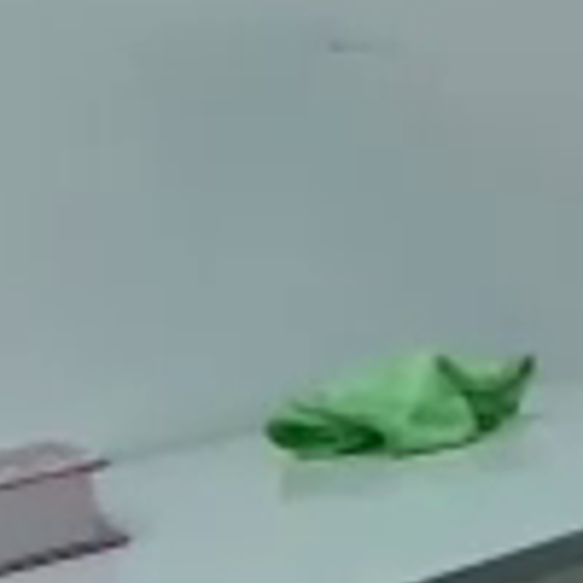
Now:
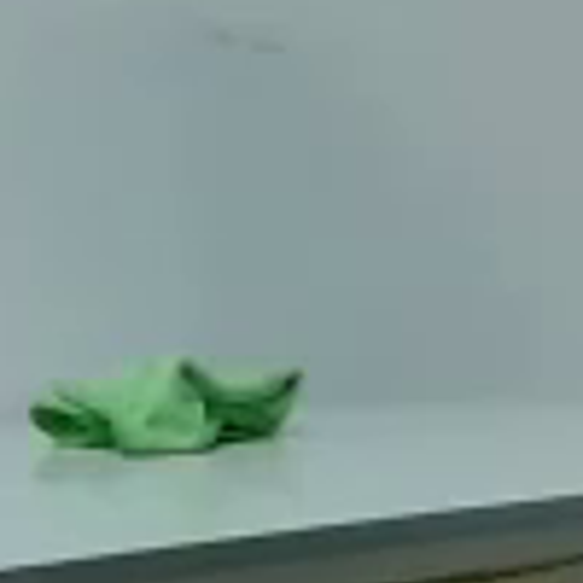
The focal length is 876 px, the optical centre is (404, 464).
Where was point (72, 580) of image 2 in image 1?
[522, 565]
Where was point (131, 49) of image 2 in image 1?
[250, 67]
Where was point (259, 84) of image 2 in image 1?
[377, 87]
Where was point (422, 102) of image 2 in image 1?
[532, 85]
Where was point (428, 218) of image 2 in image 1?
[555, 199]
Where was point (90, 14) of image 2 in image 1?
[205, 37]
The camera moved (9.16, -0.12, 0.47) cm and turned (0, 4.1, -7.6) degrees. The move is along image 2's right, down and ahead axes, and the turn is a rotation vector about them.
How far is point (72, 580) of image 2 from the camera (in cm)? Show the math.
Same point in image 1: (522, 565)
Lens distortion: too large to triangulate
Depth ≈ 20.8 cm
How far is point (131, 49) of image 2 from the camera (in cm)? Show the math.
Same point in image 1: (250, 67)
Lens distortion: too large to triangulate
Depth ≈ 65.1 cm
